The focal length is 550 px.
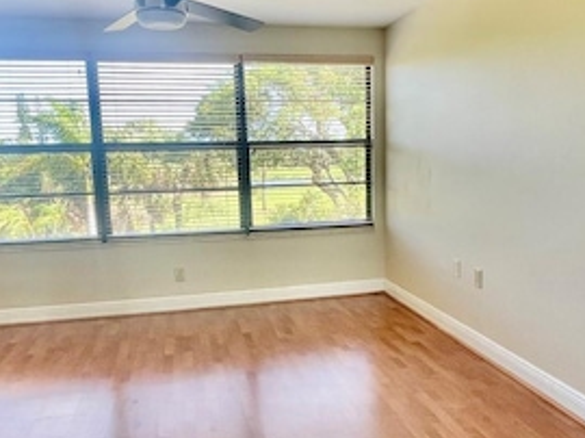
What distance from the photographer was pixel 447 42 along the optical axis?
3.79 metres

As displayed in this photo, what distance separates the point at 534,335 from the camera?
293cm

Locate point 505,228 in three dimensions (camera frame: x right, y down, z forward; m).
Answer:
(1.27, 0.06, 3.16)

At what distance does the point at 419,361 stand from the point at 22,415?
7.52 feet

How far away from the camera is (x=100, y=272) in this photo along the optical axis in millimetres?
4734

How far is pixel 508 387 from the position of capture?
9.79ft

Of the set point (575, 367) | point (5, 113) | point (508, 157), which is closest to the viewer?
point (575, 367)

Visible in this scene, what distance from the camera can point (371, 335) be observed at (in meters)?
3.99

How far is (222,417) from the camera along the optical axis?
111 inches

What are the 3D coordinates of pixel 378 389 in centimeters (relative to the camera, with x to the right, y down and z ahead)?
(50, 97, 305)

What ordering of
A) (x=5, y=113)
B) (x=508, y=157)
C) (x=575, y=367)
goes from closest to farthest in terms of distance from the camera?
(x=575, y=367) < (x=508, y=157) < (x=5, y=113)

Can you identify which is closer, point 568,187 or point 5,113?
point 568,187

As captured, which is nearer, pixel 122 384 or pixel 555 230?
pixel 555 230

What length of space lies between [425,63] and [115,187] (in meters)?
2.71

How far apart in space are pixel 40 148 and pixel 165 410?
2641 mm

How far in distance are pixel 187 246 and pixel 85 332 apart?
42.1 inches

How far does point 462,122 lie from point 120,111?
275cm

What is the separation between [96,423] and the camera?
2.83 metres

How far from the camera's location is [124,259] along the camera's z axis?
477 centimetres

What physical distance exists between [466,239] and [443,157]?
2.18 feet

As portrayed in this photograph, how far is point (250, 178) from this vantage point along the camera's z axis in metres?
4.91

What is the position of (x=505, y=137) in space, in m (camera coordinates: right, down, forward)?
(1.25, -0.46, 3.13)

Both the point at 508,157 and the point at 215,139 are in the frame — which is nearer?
the point at 508,157
